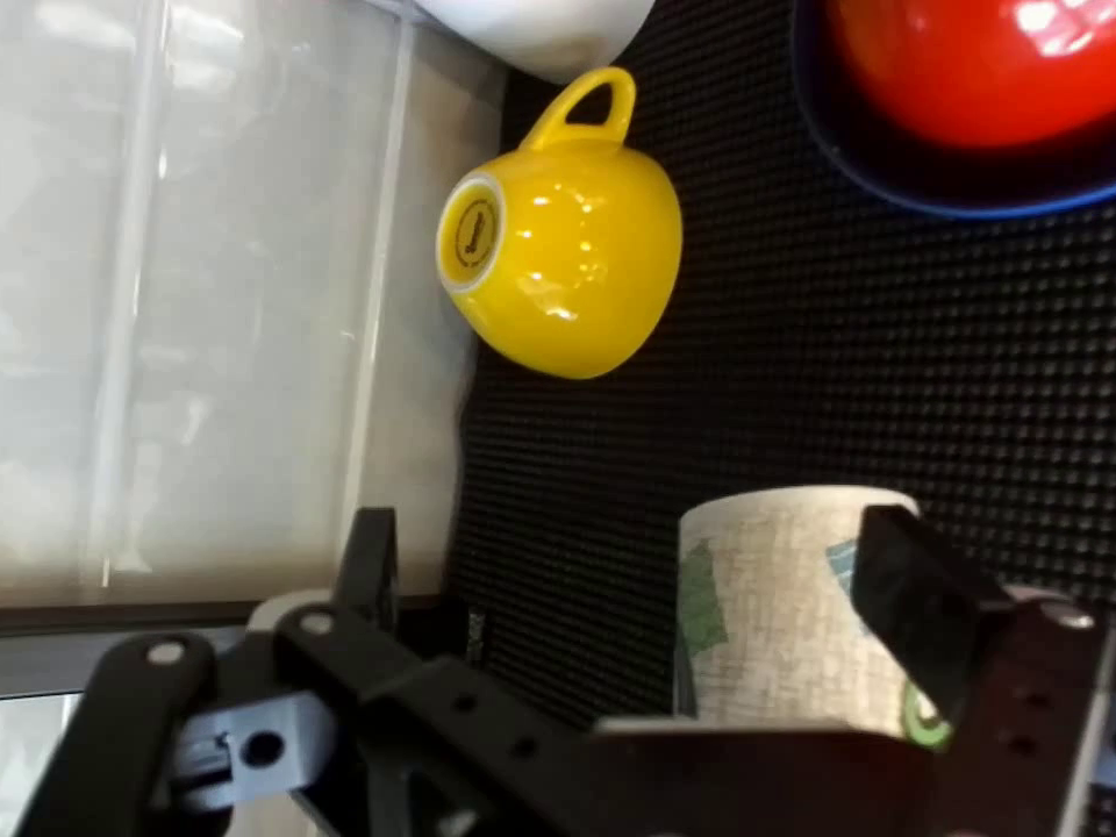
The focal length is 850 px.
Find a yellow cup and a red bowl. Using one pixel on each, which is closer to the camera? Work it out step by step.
Yellow cup: pixel (581, 256), depth ≈ 29.5 cm
Red bowl: pixel (1006, 70), depth ≈ 18.2 cm
Compare the depths: 18.2 < 29.5
Closer: red bowl
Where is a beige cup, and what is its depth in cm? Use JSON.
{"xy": [785, 606], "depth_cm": 19.4}
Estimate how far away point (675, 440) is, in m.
0.298
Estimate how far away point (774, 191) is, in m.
0.274
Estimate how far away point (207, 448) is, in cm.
34.1
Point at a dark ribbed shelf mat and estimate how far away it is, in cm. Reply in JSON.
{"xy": [878, 350], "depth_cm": 24.1}
